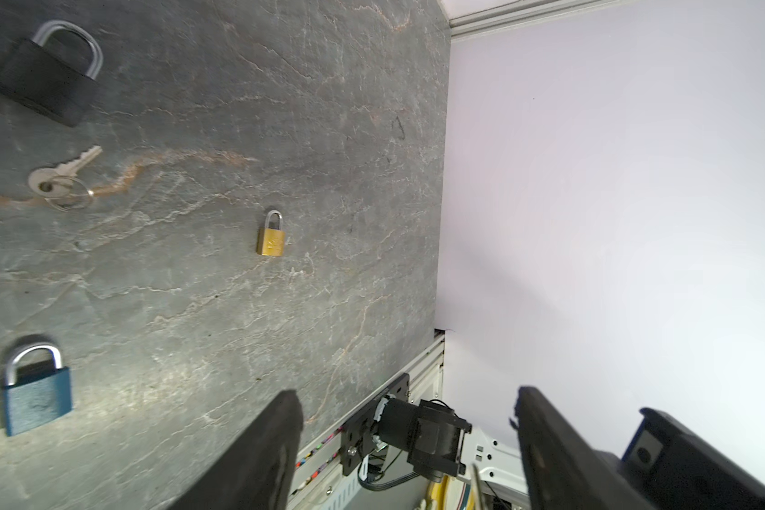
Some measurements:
Suppose the small silver key at (44, 181) gets bumped leftward in the photo. Does that move it toward the centre?
=> no
If the small silver key at (44, 181) were pushed sideways toward the image's nearest edge, would it go right or left?
=> left
Which way, right or left in the image, would the black padlock at (56, 88) be shoved if the brass padlock at (271, 236) were pushed straight into it?
=> left
Stretching a string straight from the camera to each, which of the black padlock at (56, 88) or the brass padlock at (271, 236) needs less string?
=> the black padlock
Suppose scene points in front of the lens get negative z values. Which object's z is the maximum of the two, the small silver key at (44, 181) or the brass padlock at (271, 236)?
=> the small silver key
If the photo were read like a map with north at the top, which of the black padlock at (56, 88) or the small silver key at (44, 181) would be further north?
=> the black padlock
